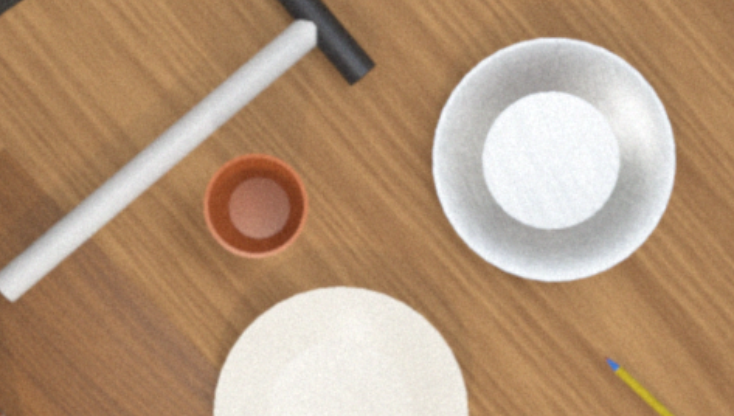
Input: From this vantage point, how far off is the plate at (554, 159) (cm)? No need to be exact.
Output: 120 centimetres
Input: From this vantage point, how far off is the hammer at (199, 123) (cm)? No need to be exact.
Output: 117 centimetres
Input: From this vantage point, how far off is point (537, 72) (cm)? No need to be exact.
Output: 119 centimetres
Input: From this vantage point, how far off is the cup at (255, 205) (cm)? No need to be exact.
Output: 119 centimetres
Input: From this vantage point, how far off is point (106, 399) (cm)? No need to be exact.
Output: 118 centimetres
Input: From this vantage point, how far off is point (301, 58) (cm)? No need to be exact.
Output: 120 centimetres
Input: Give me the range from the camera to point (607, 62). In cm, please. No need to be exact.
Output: 119 centimetres
